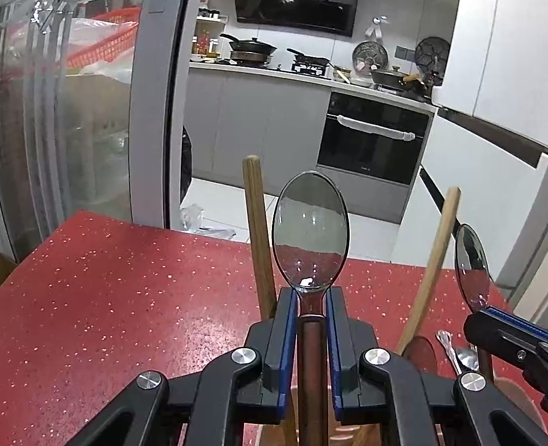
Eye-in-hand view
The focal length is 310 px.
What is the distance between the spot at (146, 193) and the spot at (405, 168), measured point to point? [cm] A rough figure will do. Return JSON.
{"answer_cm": 162}
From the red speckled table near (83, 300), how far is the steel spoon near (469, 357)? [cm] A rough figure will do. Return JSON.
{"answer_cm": 47}
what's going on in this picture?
a black gripper is reaching toward some upright kitchen utensils on a red speckled surface, with a kitchen in the background.
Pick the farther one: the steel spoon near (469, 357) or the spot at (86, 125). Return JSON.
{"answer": "spot at (86, 125)"}
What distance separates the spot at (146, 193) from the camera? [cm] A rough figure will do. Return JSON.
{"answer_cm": 48}
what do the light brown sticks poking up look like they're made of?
they look like they're made of wood.
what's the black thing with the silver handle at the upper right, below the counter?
it looks like a built-in oven.
